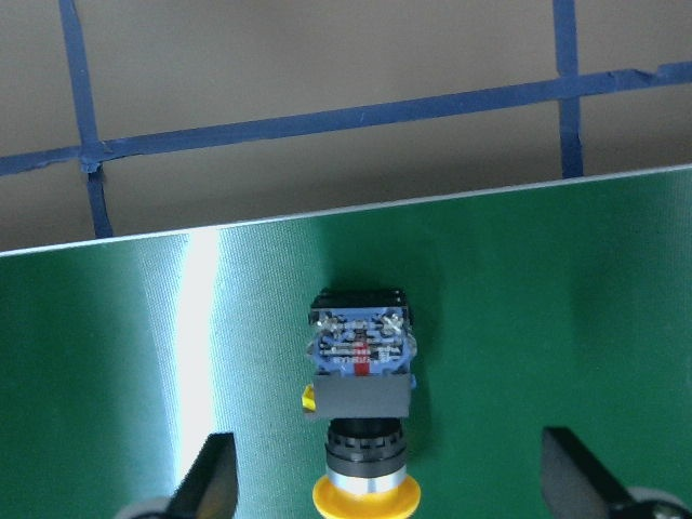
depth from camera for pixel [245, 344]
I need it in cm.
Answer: 20.0
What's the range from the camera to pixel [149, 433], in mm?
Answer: 207
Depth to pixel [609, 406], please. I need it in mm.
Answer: 191
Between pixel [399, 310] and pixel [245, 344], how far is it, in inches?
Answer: 2.6
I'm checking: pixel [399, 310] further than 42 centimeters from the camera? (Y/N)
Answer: N.
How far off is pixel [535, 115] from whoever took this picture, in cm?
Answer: 24.4
